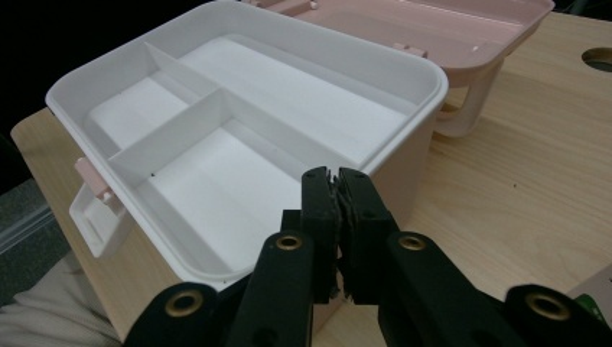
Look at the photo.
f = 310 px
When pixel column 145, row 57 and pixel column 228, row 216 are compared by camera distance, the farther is pixel column 145, row 57.
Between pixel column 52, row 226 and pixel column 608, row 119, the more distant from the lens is pixel column 52, row 226.
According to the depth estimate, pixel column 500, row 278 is 21.7 cm from the camera.
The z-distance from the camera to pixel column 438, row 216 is 25.3 cm.
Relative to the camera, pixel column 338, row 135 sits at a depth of 17.6 cm.
